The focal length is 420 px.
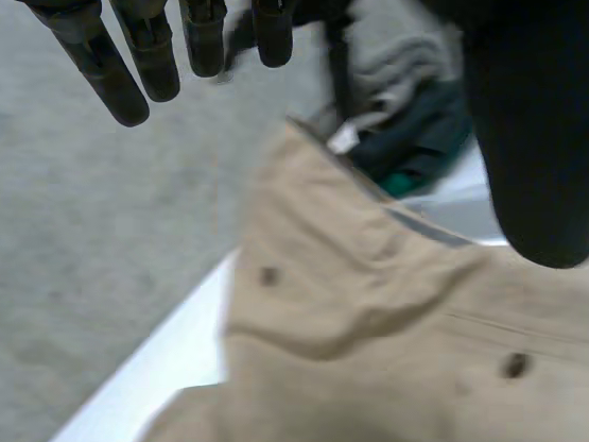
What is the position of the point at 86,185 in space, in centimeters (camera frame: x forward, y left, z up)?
(64.9, 32.9, 5.6)

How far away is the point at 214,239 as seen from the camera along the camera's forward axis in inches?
31.02

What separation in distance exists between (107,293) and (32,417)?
0.624 feet

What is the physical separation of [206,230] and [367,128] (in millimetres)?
391

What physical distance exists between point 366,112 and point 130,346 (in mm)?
507

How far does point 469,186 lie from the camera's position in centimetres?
48.8

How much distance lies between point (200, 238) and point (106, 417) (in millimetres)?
325

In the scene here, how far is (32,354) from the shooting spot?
57.1 cm

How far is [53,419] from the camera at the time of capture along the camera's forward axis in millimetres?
577

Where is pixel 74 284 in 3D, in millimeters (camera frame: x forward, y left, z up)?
(619, 332, -95)

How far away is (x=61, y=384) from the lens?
0.59 metres

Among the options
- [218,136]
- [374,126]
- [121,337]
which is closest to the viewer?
[374,126]

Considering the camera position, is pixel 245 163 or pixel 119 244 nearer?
pixel 119 244

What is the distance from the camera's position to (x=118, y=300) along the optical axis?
65.8 centimetres

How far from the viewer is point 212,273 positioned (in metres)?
0.76

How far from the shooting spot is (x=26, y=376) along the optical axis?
563 mm

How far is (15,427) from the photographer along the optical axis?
1.795 feet

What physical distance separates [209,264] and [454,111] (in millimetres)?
489

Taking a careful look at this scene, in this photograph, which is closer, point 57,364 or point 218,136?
point 57,364

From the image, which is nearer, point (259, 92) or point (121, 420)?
point (121, 420)

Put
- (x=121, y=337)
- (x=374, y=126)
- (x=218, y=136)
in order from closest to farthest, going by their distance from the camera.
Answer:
(x=374, y=126)
(x=121, y=337)
(x=218, y=136)

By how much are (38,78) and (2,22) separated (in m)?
0.09

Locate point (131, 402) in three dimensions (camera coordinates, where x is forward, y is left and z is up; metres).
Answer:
(0.551, 0.219, -0.243)
